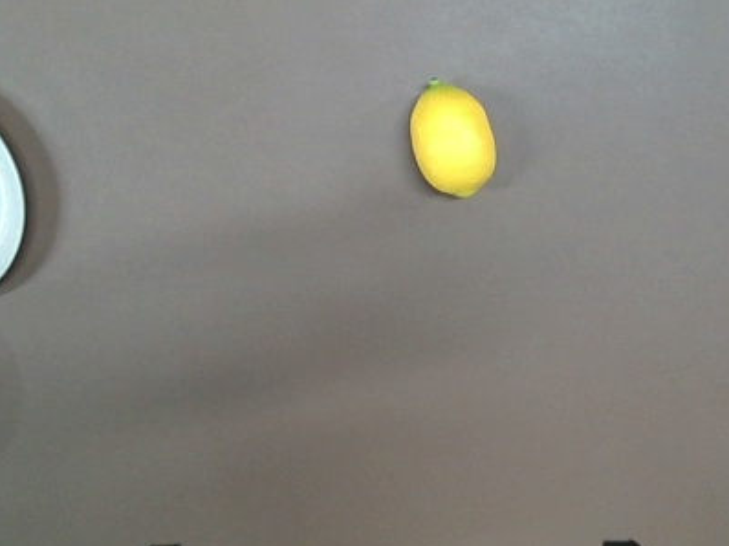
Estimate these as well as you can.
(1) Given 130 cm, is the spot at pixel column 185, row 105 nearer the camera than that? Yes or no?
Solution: yes
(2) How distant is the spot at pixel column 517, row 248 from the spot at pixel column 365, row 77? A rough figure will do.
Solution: 19 cm
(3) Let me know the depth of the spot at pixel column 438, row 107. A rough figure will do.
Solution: 53 cm
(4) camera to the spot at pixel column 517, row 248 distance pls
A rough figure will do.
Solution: 59 cm
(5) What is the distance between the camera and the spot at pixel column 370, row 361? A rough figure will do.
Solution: 63 cm
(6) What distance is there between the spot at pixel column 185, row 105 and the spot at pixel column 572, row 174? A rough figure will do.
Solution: 32 cm
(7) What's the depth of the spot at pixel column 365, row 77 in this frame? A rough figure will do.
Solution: 57 cm
